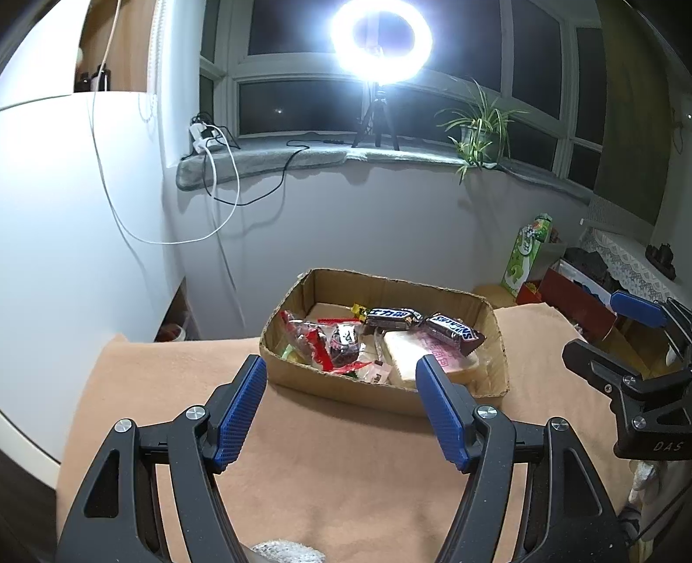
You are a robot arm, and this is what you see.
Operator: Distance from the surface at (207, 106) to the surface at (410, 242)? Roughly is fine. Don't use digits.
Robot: one hundred eight centimetres
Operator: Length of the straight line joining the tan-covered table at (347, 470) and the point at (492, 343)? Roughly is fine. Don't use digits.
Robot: twenty-two centimetres
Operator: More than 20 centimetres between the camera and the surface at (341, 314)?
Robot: yes
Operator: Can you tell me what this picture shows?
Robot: A cardboard box of wrapped snacks sits on a cloth-covered surface in front of black and blue grippers, with a bright ring light and a potted plant on the windowsill behind.
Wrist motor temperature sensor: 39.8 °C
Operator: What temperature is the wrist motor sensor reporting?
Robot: The wrist motor sensor is reporting 39.8 °C.
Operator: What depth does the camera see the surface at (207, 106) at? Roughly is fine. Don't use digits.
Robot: ninety-one centimetres
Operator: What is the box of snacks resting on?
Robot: It is resting on a surface covered with a tan or peach-coloured cloth.
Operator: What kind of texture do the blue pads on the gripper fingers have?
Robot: The blue pads have a ridged texture.
